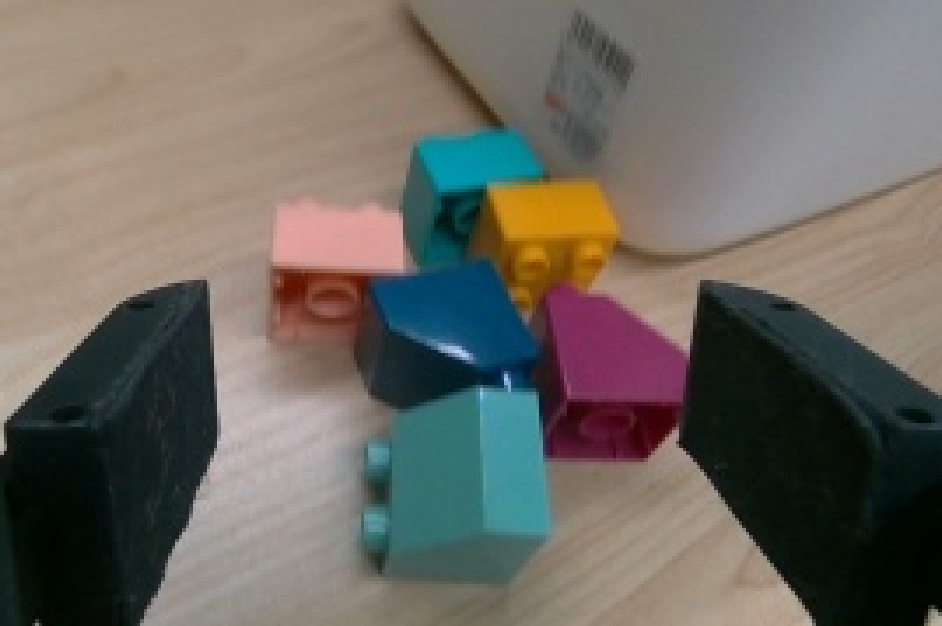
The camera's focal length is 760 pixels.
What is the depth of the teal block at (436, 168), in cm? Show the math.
True span ≈ 2.3 cm
Opposite edges: (415, 147), (477, 209)
Span in the image = √((477 - 415)² + (209 - 147)²) = 88 px
Distance = focal length × true span / span in the image = 760 × 2.3 / 88 = 19.9 cm
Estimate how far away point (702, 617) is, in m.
0.169
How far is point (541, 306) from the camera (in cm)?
18.1
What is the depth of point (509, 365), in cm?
16.6
